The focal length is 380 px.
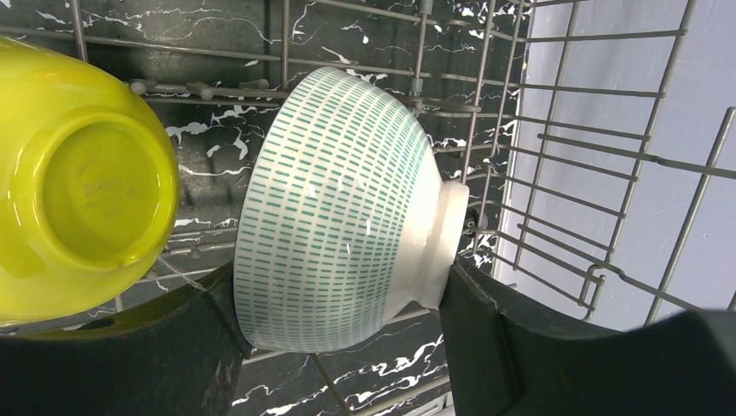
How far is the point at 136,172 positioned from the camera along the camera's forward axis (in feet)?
0.49

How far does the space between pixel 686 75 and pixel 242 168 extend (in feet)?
1.19

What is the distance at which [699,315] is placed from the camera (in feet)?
0.12

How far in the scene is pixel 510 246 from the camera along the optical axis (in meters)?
0.50

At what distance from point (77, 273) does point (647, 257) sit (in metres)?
0.43

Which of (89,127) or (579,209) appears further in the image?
(579,209)

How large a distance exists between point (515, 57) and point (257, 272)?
0.39 m

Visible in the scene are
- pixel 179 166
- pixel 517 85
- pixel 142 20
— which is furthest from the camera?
pixel 517 85

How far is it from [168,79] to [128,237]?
0.479ft

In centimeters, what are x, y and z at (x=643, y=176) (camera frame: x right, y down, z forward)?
(25.4, -2.9, 34.4)

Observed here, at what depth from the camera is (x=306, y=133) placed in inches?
4.22

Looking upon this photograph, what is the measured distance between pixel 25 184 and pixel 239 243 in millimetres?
70

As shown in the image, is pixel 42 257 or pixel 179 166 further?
pixel 179 166

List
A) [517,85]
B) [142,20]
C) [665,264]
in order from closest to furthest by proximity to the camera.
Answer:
[142,20] < [665,264] < [517,85]

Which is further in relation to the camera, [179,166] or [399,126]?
[179,166]

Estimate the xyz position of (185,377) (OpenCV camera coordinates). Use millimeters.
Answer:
(-38, 36, 79)

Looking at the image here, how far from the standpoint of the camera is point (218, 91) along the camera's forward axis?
10.46 inches

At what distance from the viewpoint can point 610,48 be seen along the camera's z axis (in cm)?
34.9

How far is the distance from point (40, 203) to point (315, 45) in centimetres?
22.3

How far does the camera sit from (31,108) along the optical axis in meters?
0.12

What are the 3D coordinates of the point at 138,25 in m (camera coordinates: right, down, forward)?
(-0.142, -0.113, 0.233)

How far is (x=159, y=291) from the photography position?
295 mm

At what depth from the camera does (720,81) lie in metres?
0.28
